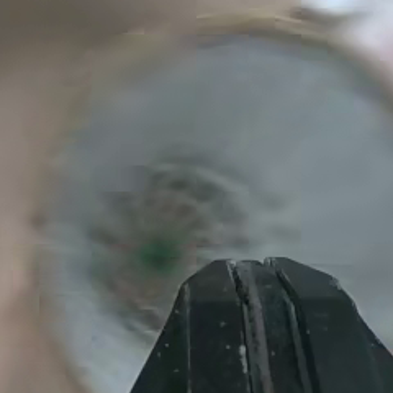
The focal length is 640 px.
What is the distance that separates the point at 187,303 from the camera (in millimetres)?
75

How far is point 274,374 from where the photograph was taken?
64mm

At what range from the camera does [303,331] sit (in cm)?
6.9

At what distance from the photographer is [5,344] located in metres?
0.21

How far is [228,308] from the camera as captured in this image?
73 millimetres

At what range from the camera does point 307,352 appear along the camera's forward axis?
6.6cm

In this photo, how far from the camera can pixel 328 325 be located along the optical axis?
6.9 cm
